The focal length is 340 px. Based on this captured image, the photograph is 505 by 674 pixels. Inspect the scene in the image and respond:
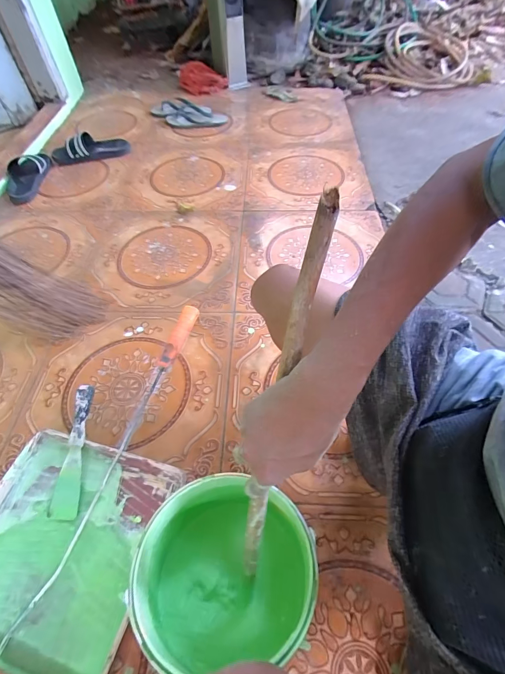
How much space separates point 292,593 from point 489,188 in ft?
1.52

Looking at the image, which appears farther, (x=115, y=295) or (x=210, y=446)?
(x=115, y=295)

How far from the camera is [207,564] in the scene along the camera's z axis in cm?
42.2

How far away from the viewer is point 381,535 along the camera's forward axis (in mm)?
523

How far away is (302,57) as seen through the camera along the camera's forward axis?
1738mm

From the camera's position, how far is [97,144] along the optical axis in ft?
4.25

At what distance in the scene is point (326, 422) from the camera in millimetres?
264

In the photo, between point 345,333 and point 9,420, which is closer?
point 345,333

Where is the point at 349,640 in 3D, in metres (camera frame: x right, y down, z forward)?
(0.131, 0.407, 0.453)

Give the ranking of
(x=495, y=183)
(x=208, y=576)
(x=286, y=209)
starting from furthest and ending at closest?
(x=286, y=209) → (x=208, y=576) → (x=495, y=183)

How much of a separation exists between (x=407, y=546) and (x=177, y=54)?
2.47m

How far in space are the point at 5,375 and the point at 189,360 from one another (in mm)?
391

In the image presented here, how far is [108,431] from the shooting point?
0.64 m

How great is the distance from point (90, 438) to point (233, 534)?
13.56 inches

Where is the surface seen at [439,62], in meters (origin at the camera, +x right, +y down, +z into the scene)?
(0.936, -1.369, 1.688)

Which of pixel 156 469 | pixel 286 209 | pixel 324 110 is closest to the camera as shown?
pixel 156 469

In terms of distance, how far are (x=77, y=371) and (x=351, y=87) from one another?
1723mm

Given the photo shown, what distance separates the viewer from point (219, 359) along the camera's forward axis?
71.3 centimetres

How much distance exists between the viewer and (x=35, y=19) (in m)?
1.33

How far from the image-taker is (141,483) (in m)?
0.54

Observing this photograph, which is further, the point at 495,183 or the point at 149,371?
the point at 149,371

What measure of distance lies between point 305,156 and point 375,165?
244 millimetres

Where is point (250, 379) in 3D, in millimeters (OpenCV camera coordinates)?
(-5, 87, 687)
